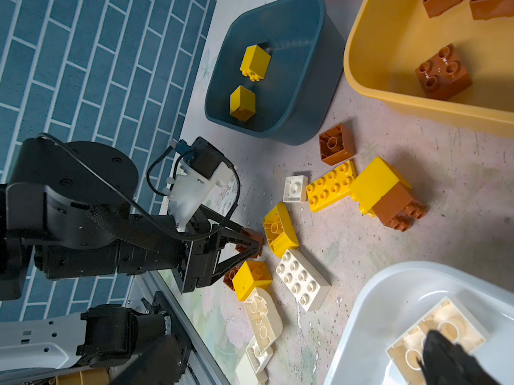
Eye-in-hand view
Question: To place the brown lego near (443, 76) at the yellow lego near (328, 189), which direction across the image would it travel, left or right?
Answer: left

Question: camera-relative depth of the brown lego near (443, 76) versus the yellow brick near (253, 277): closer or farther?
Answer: closer

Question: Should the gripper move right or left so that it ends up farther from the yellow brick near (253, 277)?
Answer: right

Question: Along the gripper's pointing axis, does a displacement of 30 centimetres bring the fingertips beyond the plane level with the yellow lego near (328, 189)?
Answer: Yep

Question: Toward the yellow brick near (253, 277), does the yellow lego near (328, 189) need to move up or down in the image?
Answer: down

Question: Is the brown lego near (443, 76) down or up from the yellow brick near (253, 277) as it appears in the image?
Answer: up

